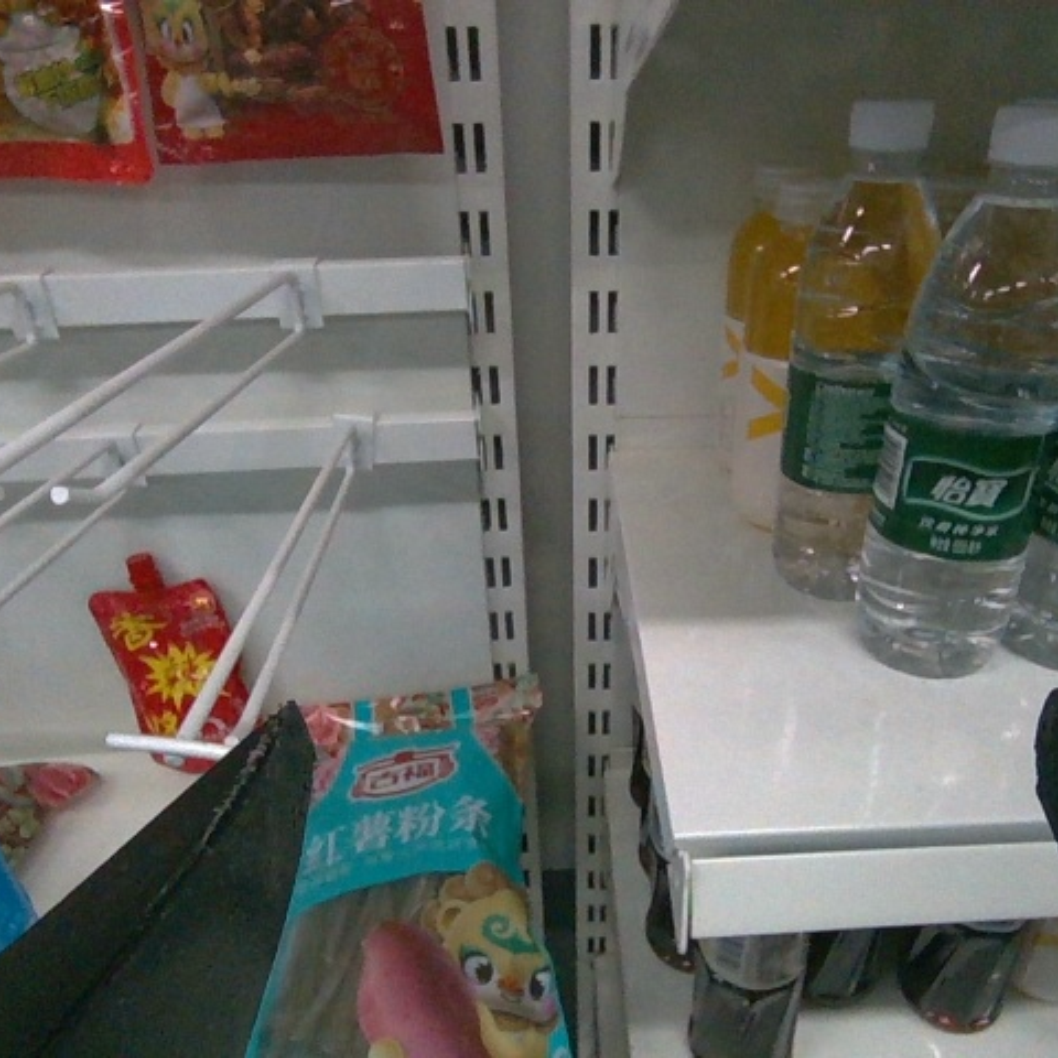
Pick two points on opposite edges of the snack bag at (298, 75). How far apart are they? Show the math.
True size ~ 14.3 cm
Endpoints: (148, 82), (429, 69)
Apparent size = sqrt((429 - 148)**2 + (82 - 69)**2) = 281 px
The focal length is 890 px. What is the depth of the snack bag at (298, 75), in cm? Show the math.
Distance from the camera = focal length * true size / apparent size = 890 * 14.3 / 281 = 45.3 cm
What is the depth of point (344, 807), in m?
0.603
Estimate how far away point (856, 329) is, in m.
0.377
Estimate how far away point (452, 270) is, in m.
0.513
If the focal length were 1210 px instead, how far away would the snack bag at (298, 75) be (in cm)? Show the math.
Distance from the camera = focal length * true size / apparent size = 1210 * 14.3 / 281 = 61.6 cm
